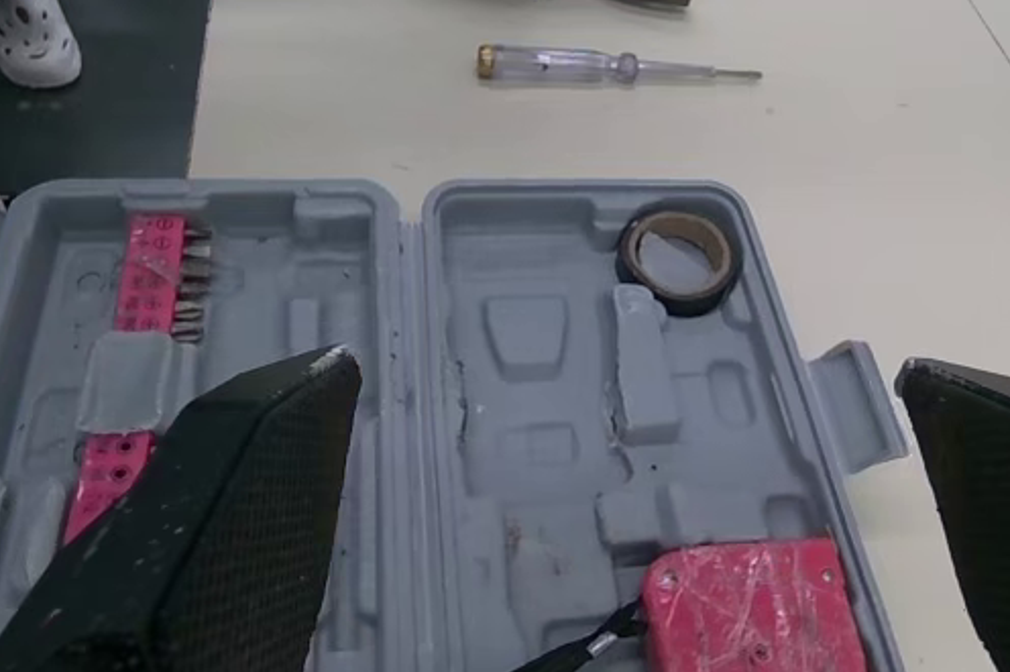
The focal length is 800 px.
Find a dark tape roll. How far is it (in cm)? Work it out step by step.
Location: (681, 225)
Edges: (627, 224), (728, 292)
Apparent size = sqrt((728 - 627)^2 + (292 - 224)^2) = 122 px
Physical size: about 4.3 cm
Distance = focal length * physical size / apparent size = 800 * 4.3 / 122 = 28.2 cm
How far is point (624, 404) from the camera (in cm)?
24.8
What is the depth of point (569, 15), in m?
0.368
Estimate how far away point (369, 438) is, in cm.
22.8
